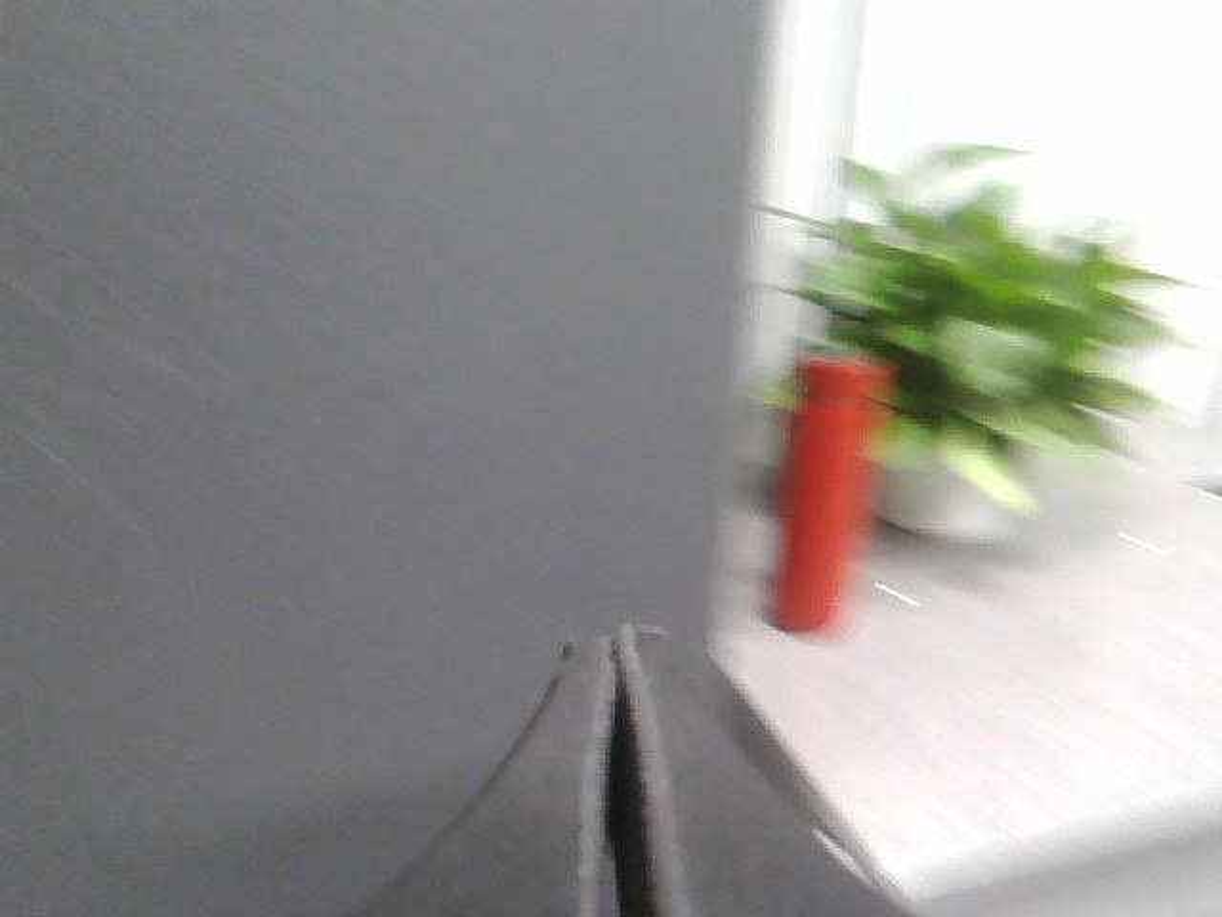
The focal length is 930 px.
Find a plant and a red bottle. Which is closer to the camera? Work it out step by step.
Plant: at (1003, 323), depth ≈ 80.6 cm
Red bottle: at (829, 469), depth ≈ 68.0 cm
Comparison: 68.0 < 80.6
Closer: red bottle
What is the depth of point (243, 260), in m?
0.311
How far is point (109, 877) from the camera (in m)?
0.372
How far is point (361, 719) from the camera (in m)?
0.382
